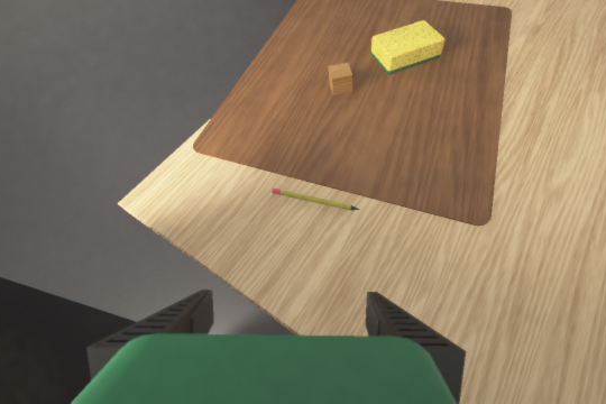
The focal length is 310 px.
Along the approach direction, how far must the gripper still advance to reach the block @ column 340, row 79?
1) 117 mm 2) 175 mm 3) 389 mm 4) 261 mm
3) 389 mm
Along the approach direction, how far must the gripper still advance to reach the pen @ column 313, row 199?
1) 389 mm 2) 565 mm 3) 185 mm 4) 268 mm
4) 268 mm
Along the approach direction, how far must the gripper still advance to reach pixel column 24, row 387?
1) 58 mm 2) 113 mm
1) 58 mm
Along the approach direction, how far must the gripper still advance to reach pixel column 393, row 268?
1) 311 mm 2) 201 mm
2) 201 mm
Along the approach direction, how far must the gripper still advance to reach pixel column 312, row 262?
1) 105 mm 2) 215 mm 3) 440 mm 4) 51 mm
2) 215 mm
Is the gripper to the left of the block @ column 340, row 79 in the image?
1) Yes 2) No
1) Yes
